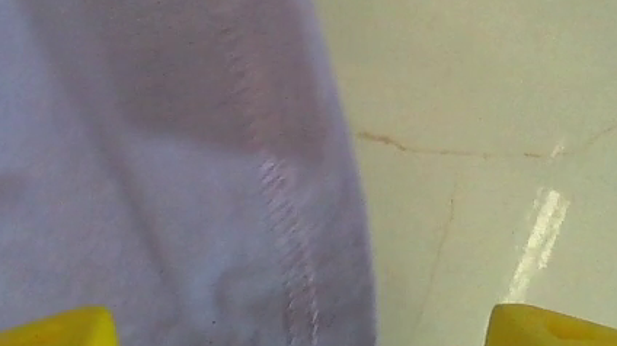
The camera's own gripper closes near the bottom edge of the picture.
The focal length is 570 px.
Operator: In this image, is the lavender cloth near [82, 109] less than 60 millimetres from the tips of the fingers?
Robot: no
